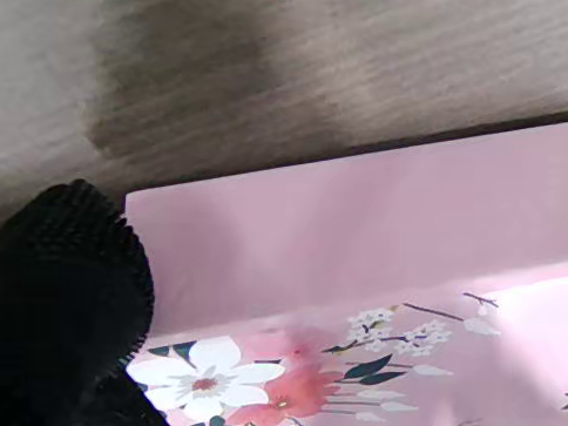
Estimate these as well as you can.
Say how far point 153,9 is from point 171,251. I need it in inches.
About 1.4 inches.

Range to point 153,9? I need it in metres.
Roughly 0.093 metres from the viewpoint.

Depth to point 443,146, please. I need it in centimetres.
About 10.9 centimetres.

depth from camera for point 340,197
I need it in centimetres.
It's about 10.6 centimetres away.

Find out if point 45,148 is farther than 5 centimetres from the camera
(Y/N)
Y

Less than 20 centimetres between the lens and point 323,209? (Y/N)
Y

